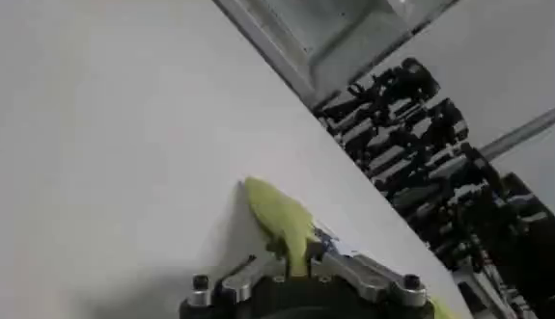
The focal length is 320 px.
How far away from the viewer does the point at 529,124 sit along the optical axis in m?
1.72

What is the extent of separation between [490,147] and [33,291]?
2.12m

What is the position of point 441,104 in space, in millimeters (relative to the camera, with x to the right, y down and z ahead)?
(607, -203, 1182)

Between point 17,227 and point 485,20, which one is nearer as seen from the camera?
point 17,227

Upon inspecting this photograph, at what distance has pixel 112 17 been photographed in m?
0.26

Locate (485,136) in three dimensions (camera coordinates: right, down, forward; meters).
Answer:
(1.155, -0.128, 1.769)

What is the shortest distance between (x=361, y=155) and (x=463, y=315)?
0.69 meters

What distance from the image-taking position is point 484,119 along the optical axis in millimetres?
1714

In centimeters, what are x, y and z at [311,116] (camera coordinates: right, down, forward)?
(6.1, -7.9, 58.5)

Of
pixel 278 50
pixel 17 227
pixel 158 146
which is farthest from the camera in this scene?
pixel 278 50

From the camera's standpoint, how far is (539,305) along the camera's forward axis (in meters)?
1.57

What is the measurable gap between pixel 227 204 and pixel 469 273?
5.336 ft

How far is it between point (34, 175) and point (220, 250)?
0.350ft

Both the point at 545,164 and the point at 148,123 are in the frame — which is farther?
the point at 545,164

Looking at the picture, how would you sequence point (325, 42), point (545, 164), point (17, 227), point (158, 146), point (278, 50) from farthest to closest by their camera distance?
point (545, 164), point (325, 42), point (278, 50), point (158, 146), point (17, 227)

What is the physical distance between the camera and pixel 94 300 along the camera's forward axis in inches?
4.93

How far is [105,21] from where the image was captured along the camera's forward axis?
0.25m

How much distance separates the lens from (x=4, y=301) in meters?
0.10

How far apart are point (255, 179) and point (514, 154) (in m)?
2.07

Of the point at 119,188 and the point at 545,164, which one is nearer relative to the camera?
the point at 119,188

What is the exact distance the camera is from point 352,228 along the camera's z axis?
41.8 centimetres

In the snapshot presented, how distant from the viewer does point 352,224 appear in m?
0.43

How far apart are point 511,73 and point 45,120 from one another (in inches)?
77.05
